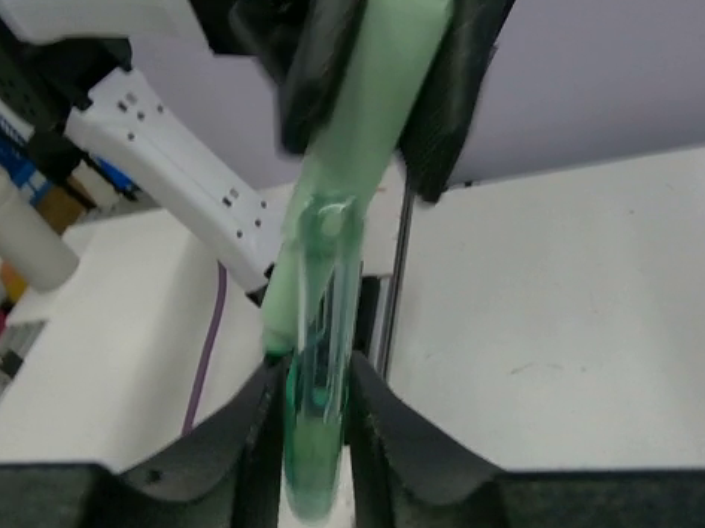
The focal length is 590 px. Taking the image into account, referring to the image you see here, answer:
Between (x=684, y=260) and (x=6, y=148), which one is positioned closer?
(x=684, y=260)

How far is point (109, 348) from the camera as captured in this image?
0.725 metres

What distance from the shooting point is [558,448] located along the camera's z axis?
457 millimetres

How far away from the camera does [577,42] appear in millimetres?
621

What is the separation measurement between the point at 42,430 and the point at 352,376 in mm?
674

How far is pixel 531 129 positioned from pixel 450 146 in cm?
66.9

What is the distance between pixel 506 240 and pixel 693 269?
0.174m

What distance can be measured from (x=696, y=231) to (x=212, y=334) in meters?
0.501

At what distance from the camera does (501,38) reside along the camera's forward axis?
24.80 inches

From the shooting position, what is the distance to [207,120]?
0.768 m

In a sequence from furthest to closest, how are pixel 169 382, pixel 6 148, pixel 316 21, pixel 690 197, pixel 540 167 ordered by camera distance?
pixel 6 148 → pixel 540 167 → pixel 169 382 → pixel 690 197 → pixel 316 21

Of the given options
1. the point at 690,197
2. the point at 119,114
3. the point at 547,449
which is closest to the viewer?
the point at 119,114

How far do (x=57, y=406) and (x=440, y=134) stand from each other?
0.730 m

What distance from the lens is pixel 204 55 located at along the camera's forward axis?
0.698 metres

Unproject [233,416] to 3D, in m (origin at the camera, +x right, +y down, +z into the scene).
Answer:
(-0.020, 0.026, 0.097)

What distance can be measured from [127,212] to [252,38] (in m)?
0.916

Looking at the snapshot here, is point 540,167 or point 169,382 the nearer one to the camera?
point 169,382

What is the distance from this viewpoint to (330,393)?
4.57 inches

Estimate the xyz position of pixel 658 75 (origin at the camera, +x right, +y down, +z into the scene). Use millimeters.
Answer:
(320, -198, 632)

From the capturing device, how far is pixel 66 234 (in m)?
0.981

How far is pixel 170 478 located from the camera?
7.0 centimetres

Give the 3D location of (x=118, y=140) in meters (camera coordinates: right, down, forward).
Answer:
(-0.172, -0.090, 0.422)

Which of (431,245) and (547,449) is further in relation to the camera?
(431,245)
